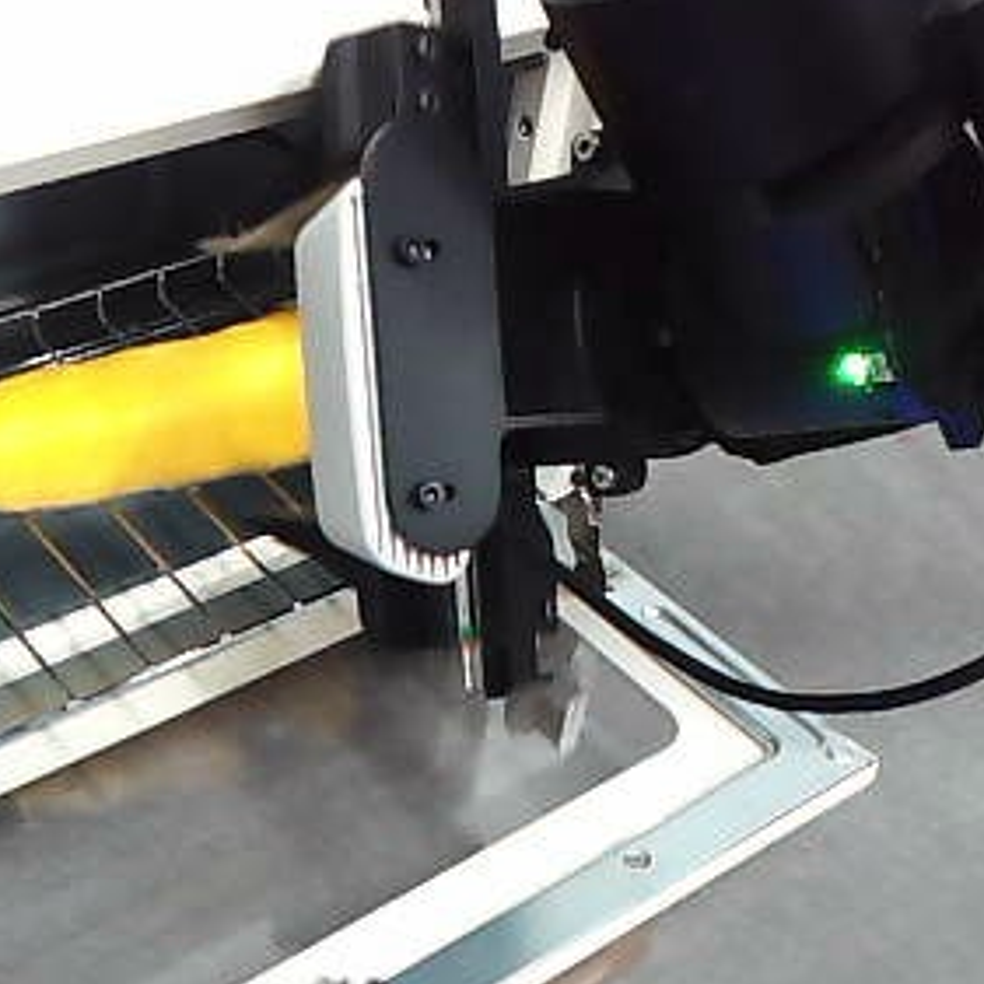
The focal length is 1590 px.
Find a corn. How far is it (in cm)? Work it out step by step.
Location: (194, 411)
Endpoints: (101, 357), (132, 490)
Apparent size = sqrt((132 - 101)^2 + (490 - 357)^2) = 137 px
Actual size: about 2.9 cm
Depth = focal length * actual size / apparent size = 1590 * 2.9 / 137 = 33.7 cm
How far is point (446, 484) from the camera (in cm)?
29.6
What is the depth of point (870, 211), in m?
0.273
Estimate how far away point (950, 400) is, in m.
0.298
